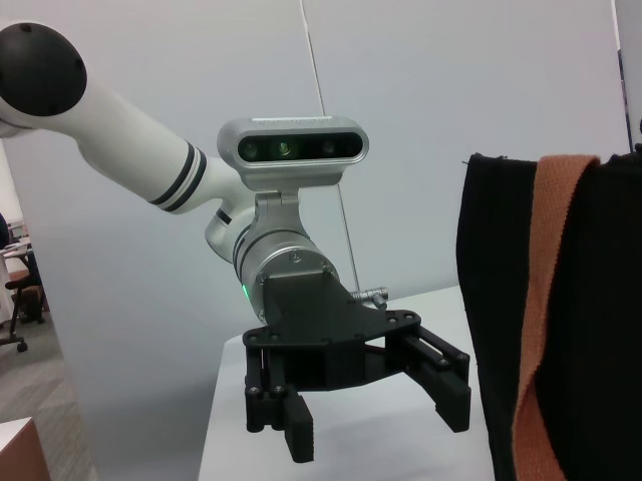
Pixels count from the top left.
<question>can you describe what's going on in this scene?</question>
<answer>a white robot arm with a black two-fingered gripper and a silver camera mounted on it hangs over a white surface. on the right there's some black fabric with an orange-brown strip running down it. behind it all is a plain pale wall or panel, with a bit of an office-like space at the far left.</answer>
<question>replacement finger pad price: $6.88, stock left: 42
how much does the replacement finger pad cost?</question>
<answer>the replacement finger pad costs $6.88.</answer>
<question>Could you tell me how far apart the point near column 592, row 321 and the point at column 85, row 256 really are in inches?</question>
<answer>26.5</answer>
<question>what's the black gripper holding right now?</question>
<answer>nothing, it's open and empty</answer>
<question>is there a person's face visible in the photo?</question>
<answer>no, there's no face in view.</answer>
